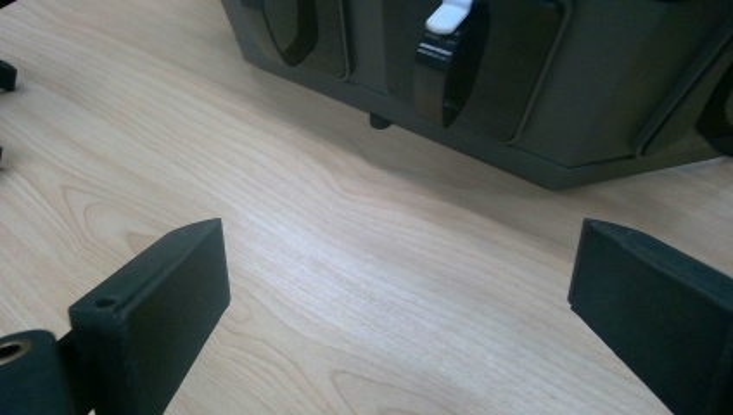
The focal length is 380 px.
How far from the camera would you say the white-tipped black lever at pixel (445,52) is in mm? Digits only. 146
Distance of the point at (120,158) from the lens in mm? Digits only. 259
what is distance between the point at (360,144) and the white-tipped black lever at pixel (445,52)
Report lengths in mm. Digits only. 110
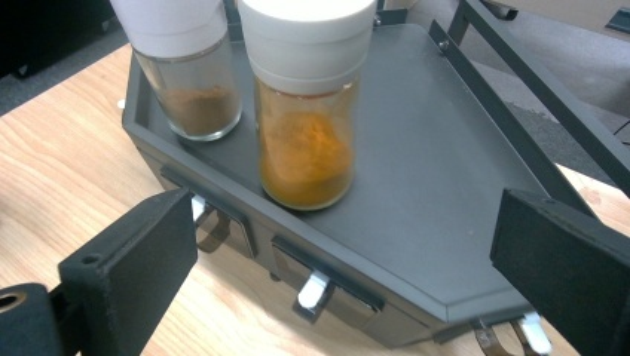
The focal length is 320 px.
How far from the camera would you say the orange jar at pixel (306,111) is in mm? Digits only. 146
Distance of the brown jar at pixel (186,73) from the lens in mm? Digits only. 189
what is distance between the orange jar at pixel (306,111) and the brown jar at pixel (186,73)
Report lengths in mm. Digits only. 89
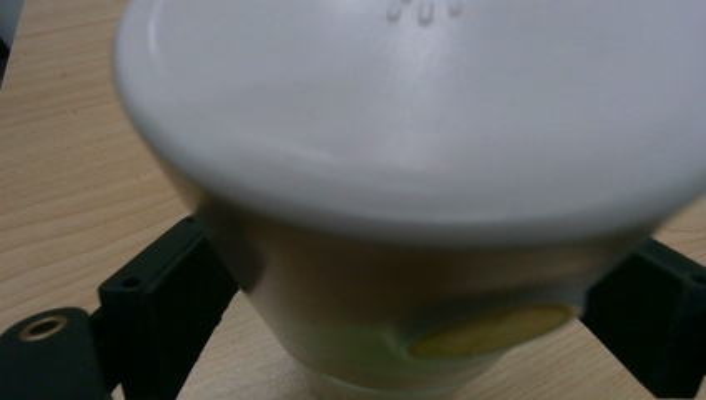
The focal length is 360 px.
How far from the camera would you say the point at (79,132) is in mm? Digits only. 228
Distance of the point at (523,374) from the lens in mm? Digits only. 145
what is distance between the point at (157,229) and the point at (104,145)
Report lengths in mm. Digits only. 77
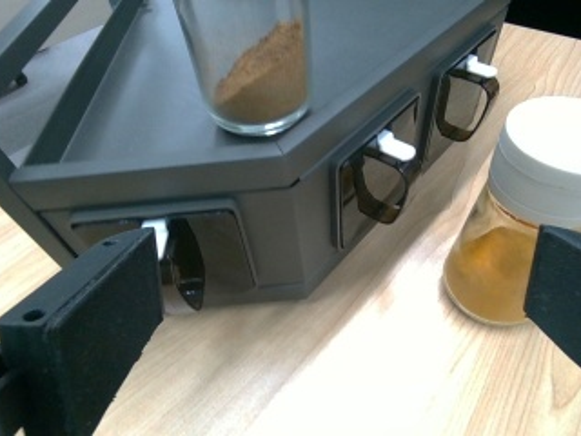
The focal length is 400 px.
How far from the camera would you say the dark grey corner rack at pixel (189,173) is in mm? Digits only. 168
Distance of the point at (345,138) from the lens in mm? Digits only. 196
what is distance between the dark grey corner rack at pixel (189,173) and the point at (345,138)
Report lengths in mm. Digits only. 78
